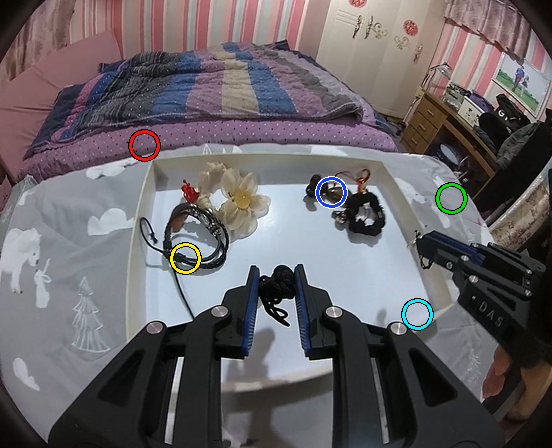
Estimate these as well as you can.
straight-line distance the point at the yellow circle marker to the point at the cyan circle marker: 10.5 inches
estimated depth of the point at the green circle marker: 13.6 inches
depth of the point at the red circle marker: 27.8 inches
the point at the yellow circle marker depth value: 7.2 inches
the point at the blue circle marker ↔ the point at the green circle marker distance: 12.6 inches
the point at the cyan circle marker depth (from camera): 7.7 inches
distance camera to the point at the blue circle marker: 10.5 inches
